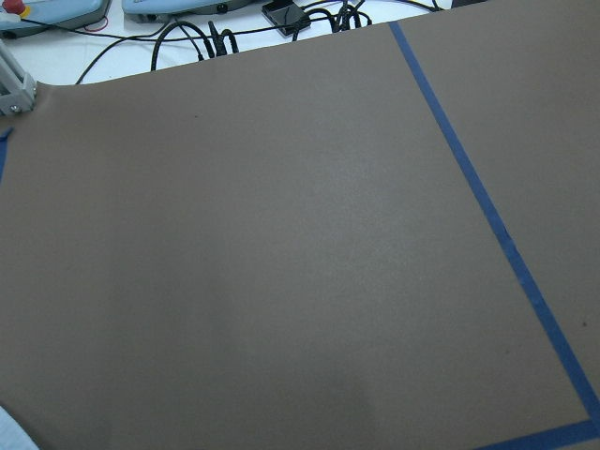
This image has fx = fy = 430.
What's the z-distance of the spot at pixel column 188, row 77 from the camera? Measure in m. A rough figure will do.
0.44 metres
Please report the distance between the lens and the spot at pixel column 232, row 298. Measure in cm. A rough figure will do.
31 centimetres
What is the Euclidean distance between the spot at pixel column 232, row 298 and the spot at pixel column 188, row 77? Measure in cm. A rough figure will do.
25 centimetres
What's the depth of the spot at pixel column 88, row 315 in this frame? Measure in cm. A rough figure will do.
31 centimetres
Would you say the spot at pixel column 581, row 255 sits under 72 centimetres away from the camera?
yes
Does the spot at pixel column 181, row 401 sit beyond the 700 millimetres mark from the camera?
no
